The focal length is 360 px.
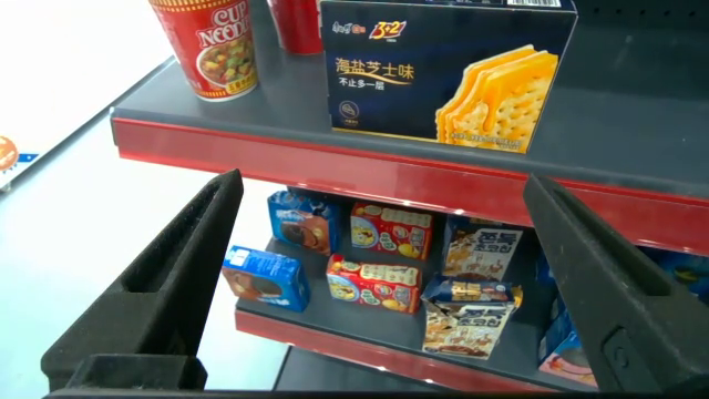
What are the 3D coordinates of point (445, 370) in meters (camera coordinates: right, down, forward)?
(0.141, 0.254, 0.553)

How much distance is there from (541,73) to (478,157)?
0.228 feet

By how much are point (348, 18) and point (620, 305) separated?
0.224 meters

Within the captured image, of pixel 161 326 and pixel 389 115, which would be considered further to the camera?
pixel 389 115

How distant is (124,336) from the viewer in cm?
7.0

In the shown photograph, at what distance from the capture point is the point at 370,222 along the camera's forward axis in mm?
639

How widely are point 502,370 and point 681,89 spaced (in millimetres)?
415

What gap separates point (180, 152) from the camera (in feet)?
1.108

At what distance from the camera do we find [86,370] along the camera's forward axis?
6.3cm

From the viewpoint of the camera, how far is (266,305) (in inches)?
24.32

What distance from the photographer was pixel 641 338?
0.244 ft

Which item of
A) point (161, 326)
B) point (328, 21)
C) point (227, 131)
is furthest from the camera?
point (227, 131)

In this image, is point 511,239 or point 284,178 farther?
point 511,239

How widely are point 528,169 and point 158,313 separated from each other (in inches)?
10.12

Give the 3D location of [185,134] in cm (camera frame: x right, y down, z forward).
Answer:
(-15.1, -6.3, 32.5)

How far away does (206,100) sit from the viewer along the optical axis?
1.122ft

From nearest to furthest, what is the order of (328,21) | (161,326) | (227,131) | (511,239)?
(161,326) → (328,21) → (227,131) → (511,239)

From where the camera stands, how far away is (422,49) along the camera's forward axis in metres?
0.240

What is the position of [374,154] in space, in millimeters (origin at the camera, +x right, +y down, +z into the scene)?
(17, -40, 288)

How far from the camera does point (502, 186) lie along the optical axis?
0.890 feet

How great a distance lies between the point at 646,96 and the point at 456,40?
192 millimetres

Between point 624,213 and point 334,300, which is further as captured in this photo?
point 334,300

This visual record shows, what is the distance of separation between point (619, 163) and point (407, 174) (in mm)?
148
